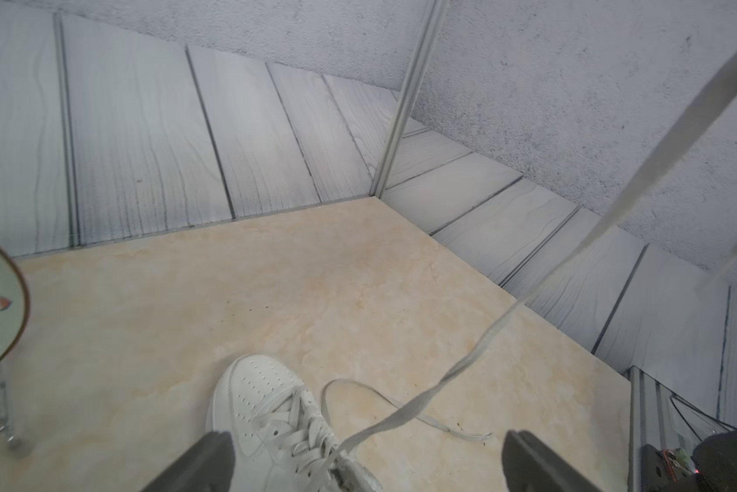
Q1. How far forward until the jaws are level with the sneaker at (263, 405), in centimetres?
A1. About 11.8 cm, forward only.

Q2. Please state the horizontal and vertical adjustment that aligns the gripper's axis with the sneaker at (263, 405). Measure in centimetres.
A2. The gripper should go 8.4 cm to the left and 12.5 cm down.

